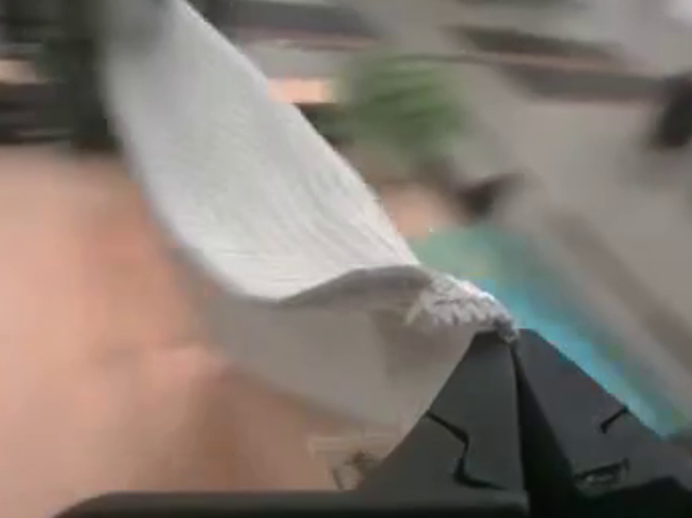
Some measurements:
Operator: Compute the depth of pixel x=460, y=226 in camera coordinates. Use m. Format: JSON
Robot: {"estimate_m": 0.744}
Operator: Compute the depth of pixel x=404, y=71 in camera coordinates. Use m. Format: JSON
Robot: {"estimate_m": 0.704}
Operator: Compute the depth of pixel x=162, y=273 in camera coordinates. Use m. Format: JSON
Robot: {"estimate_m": 0.585}
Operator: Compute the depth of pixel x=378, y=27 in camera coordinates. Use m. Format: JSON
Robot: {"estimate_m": 3.725}
